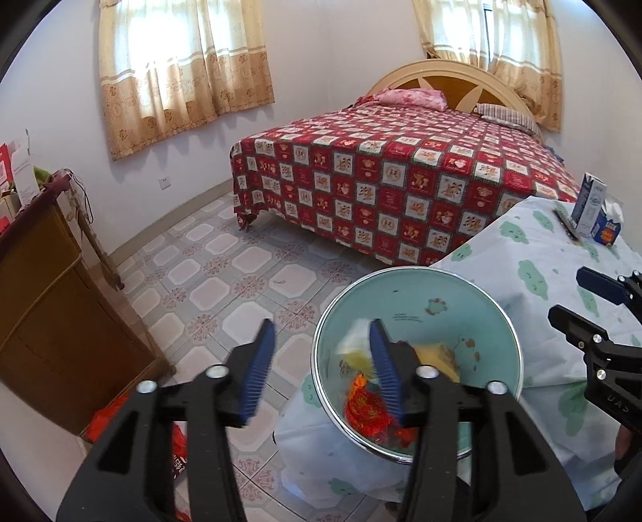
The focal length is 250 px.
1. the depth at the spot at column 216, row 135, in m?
I'd say 1.735 metres.
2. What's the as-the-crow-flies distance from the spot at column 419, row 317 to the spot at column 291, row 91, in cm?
I'd say 264.1 centimetres.
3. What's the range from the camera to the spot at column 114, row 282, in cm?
Around 76.3 centimetres.
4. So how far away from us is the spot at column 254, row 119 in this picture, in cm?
Somewhere near 196.5 centimetres.
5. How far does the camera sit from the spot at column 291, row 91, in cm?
Somewhere near 212.3 centimetres.
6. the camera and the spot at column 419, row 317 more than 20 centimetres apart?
yes
